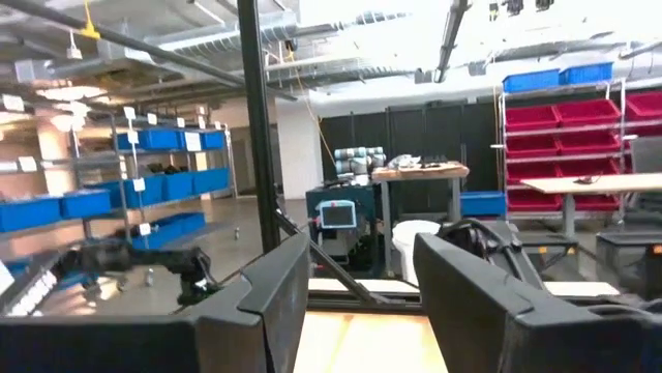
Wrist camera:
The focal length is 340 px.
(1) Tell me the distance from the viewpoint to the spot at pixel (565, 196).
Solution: around 2.85 m
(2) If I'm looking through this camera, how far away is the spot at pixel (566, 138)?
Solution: around 3.64 m
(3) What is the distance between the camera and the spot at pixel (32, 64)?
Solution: around 4.15 m
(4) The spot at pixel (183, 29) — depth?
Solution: around 3.98 m
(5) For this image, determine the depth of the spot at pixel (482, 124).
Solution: around 4.17 m
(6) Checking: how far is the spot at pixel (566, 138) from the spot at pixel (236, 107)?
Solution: around 4.43 m
